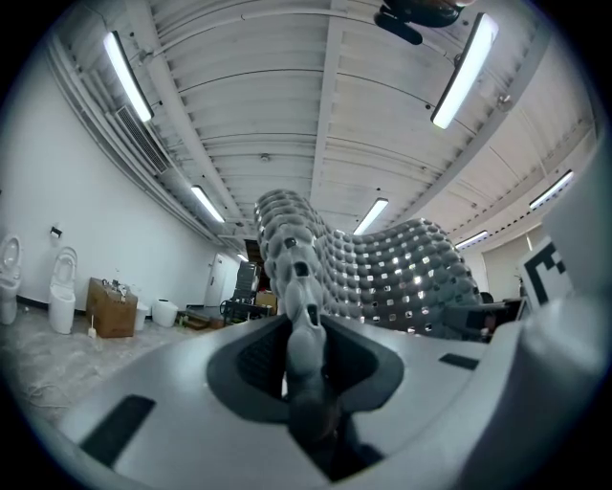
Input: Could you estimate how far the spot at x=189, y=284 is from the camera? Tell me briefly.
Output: From the viewpoint of this photo, the spot at x=189, y=284 is 2.76 m away.
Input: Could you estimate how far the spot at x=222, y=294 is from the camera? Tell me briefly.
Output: From the viewpoint of this photo, the spot at x=222, y=294 is 3.37 m away.
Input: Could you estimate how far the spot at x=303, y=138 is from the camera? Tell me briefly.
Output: From the viewpoint of this photo, the spot at x=303, y=138 is 1.43 m away.
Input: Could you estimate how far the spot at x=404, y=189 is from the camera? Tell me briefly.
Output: From the viewpoint of this photo, the spot at x=404, y=189 is 1.86 m away.
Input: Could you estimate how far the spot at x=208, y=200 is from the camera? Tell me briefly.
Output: From the viewpoint of this photo, the spot at x=208, y=200 is 2.12 m away.
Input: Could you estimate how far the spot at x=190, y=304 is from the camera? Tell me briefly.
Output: From the viewpoint of this photo, the spot at x=190, y=304 is 2.80 m away.
